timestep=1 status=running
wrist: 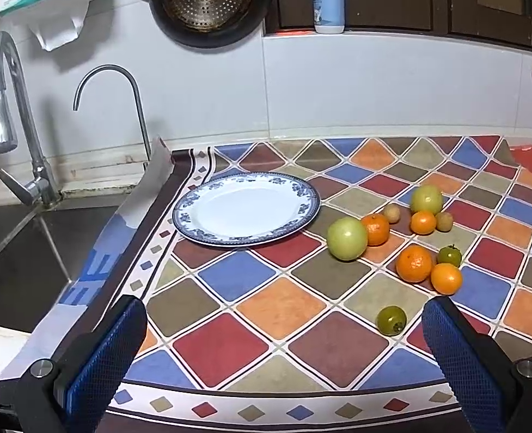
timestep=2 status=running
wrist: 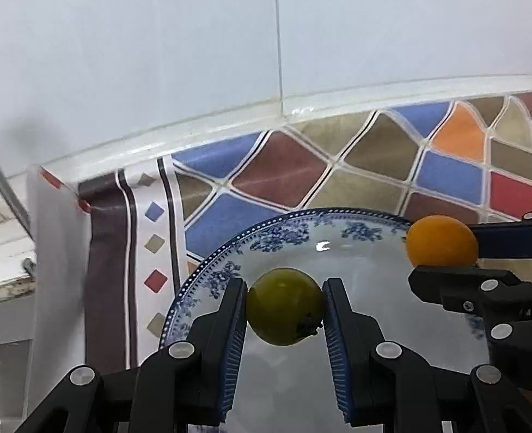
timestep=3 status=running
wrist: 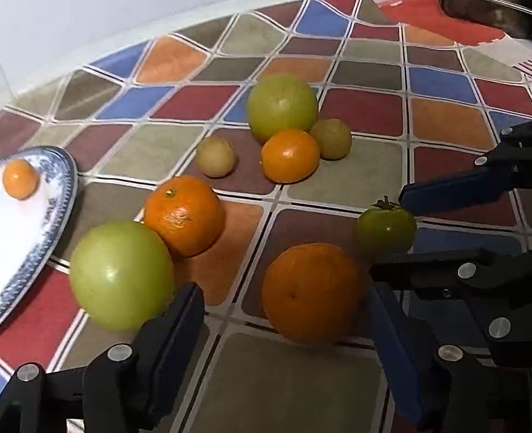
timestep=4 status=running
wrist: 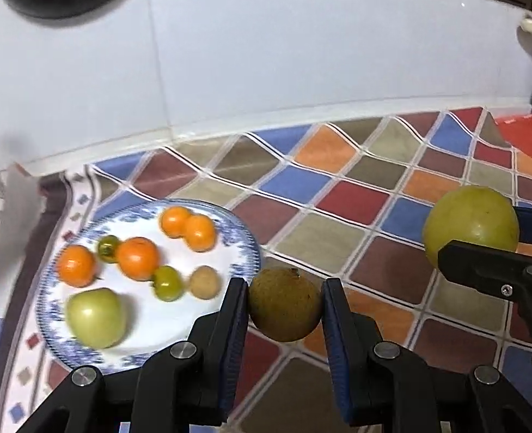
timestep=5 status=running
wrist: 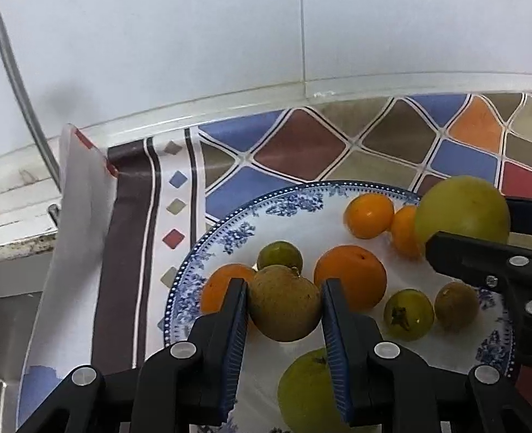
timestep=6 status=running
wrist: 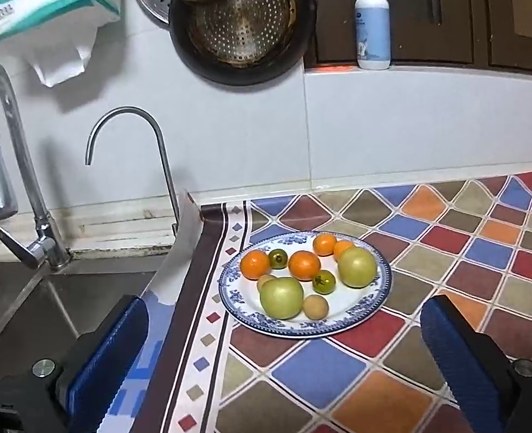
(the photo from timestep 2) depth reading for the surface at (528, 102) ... 34.8 centimetres
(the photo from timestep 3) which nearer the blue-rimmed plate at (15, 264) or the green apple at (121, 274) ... the green apple
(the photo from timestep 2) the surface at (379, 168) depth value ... 30.9 centimetres
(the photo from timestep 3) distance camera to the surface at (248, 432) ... 11.2 centimetres
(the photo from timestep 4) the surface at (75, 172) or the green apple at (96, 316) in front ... the green apple at (96, 316)
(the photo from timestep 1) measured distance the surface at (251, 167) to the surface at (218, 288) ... 33.2 centimetres
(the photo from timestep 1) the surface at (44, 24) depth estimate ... 47.4 centimetres
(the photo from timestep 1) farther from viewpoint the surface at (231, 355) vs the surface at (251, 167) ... the surface at (251, 167)
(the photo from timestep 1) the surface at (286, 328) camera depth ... 30.7 centimetres
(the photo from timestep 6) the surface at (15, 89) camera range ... 49.8 centimetres
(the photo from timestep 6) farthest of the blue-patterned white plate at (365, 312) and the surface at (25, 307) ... the surface at (25, 307)
